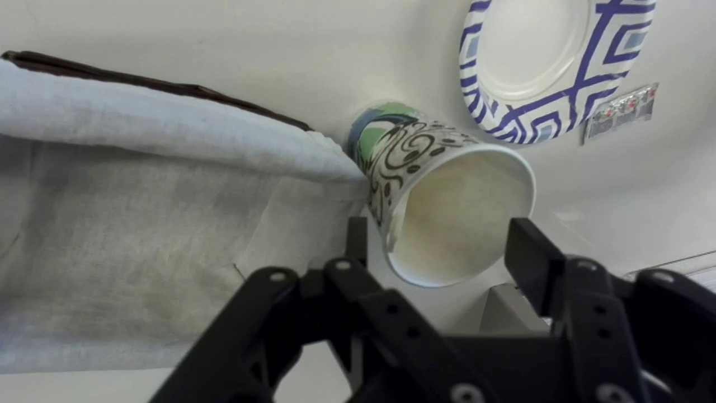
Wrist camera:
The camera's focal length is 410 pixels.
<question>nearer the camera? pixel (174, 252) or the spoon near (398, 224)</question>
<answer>The spoon near (398, 224)</answer>
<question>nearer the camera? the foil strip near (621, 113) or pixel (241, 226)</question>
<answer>Pixel (241, 226)</answer>
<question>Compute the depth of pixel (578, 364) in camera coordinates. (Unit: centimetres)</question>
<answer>7.6 centimetres</answer>
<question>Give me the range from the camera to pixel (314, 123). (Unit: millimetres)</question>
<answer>275 millimetres</answer>
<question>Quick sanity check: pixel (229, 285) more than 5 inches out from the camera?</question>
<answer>Yes</answer>
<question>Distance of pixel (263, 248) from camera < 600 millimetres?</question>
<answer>Yes</answer>
